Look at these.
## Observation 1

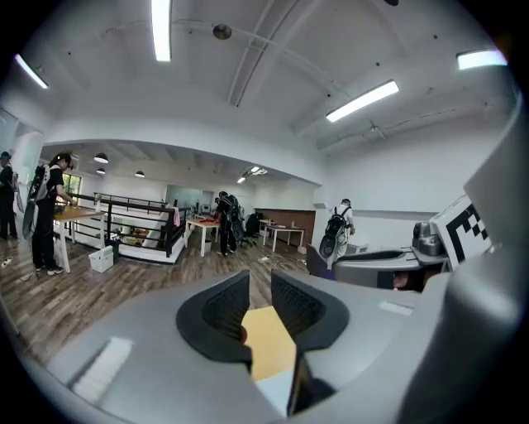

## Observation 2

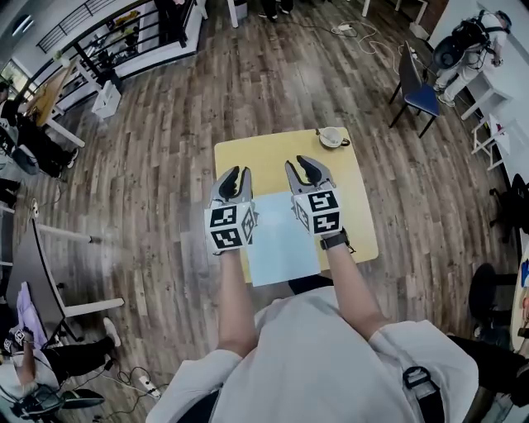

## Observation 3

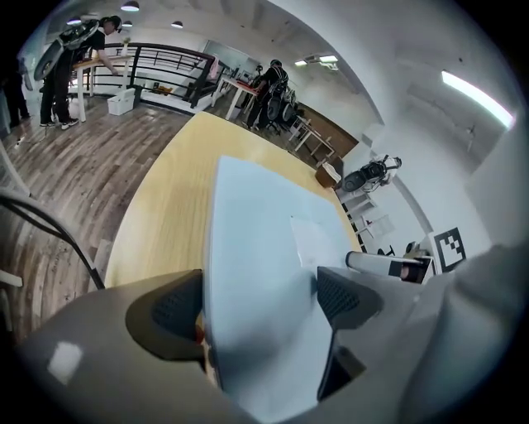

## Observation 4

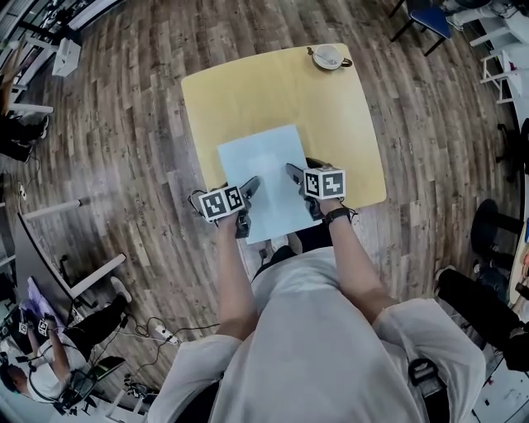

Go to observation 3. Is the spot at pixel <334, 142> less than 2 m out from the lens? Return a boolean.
false

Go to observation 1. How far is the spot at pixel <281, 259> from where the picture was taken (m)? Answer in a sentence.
The spot at pixel <281, 259> is at a depth of 3.20 m.

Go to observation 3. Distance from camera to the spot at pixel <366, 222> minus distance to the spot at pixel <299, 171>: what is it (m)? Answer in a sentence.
From the camera, the spot at pixel <366, 222> is more distant than the spot at pixel <299, 171> by 1.58 m.

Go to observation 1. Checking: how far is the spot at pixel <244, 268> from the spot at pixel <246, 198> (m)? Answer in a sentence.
A straight line from the spot at pixel <244, 268> to the spot at pixel <246, 198> would be 4.64 m long.

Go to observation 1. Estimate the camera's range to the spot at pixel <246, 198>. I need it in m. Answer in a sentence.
Seen from the camera, the spot at pixel <246, 198> lies at a depth of 6.63 m.

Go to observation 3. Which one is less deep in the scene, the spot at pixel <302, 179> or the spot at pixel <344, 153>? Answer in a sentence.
Of the spot at pixel <302, 179> and the spot at pixel <344, 153>, the one in front from the camera's view is the spot at pixel <302, 179>.

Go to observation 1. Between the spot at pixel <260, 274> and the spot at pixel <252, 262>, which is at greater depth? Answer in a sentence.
Of the pair the spot at pixel <260, 274> and the spot at pixel <252, 262>, the one farther out is the spot at pixel <252, 262>.

